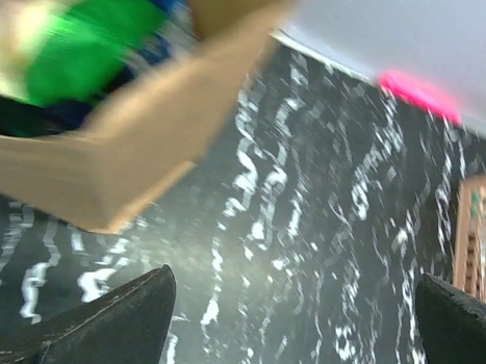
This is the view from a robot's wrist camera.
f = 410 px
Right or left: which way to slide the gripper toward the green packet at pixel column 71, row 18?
The green packet at pixel column 71, row 18? left.

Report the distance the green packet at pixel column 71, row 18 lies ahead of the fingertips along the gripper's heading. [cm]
About 15.3 centimetres along the axis.

